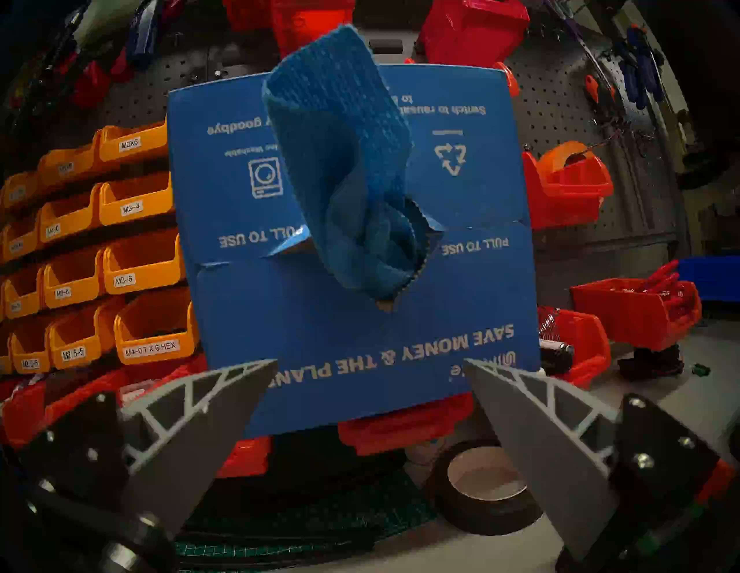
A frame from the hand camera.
Estimate how far from the lens the surface at (480, 216) is.

Approx. 14.4 cm

Kindly provide the distance between the carton @ (360, 320) and the towel @ (345, 167).

Approx. 7.3 cm

Tell me the distance from the viewpoint to the carton @ (360, 320).

Approx. 13.9 cm

Estimate the distance from the camera to the towel @ (345, 167).

Approx. 9.3 cm

How far back from the lens is the surface at (282, 340)?

Approx. 13.4 cm

